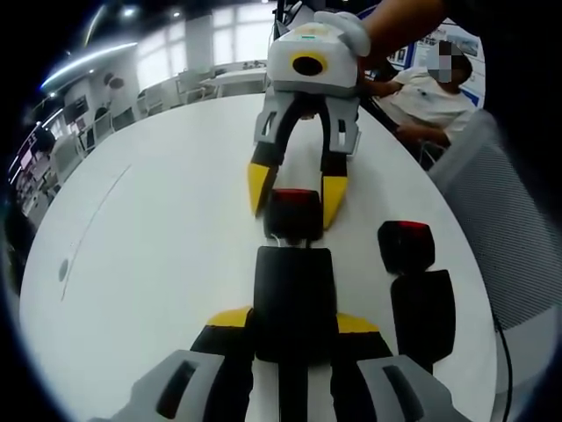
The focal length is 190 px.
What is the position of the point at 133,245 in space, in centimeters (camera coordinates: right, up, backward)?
(-17.2, -2.2, -14.8)

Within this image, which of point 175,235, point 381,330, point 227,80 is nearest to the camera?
point 381,330

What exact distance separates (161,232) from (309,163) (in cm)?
20.0

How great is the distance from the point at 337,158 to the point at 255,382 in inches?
7.34

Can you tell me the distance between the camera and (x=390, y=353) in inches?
2.32

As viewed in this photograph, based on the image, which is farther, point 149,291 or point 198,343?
point 149,291

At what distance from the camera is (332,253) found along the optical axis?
0.155 meters

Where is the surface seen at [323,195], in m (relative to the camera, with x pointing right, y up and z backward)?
(0.029, 0.026, -0.158)

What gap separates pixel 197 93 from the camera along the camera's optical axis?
1741 mm

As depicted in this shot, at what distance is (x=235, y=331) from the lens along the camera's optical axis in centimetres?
7.9

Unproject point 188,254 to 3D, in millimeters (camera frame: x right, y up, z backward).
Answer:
(-92, -26, -148)

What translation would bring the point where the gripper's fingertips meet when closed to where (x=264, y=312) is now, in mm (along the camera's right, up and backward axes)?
(-18, 10, 21)

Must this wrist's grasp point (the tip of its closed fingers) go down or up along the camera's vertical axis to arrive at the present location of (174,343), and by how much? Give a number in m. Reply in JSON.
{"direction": "down", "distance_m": 0.030}

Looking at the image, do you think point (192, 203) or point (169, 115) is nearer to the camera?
point (192, 203)

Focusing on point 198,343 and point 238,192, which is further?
point 238,192

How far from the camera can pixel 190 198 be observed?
0.193m

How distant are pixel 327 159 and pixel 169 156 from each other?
0.894 ft

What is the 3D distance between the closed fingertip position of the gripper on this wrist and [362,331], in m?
0.049

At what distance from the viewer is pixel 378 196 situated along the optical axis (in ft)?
0.670

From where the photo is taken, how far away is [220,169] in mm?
228

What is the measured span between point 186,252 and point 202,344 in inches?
4.10

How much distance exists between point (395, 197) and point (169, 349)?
0.281 m

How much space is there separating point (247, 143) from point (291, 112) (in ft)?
0.441

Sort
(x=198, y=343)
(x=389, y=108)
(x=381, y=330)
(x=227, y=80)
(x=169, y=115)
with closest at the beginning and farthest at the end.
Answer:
(x=198, y=343), (x=381, y=330), (x=169, y=115), (x=389, y=108), (x=227, y=80)

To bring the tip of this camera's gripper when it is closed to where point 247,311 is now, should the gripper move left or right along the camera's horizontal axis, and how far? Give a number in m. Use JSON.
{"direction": "left", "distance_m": 0.028}

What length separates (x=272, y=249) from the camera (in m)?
0.118

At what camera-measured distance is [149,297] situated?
0.118 meters
